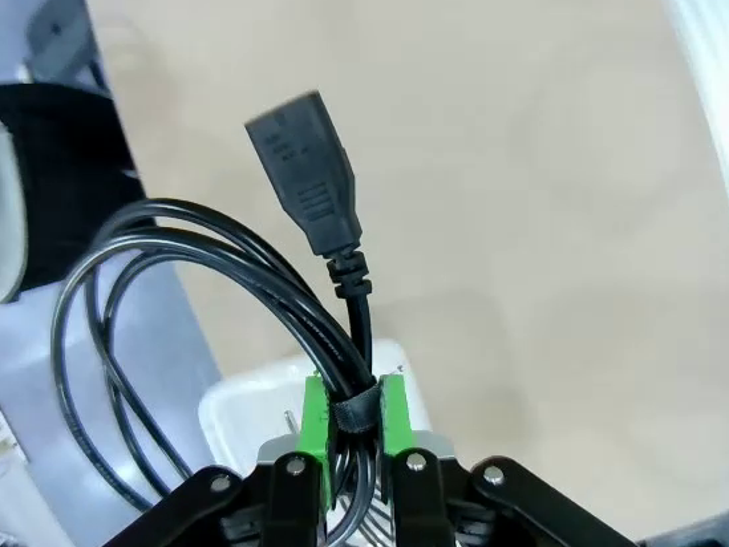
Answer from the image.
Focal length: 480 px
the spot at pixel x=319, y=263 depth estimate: 49 cm.
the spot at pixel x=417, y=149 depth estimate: 44 cm.
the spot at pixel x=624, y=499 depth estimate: 47 cm.
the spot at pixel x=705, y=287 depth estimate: 39 cm.
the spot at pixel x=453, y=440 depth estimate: 50 cm.
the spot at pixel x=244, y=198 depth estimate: 50 cm.
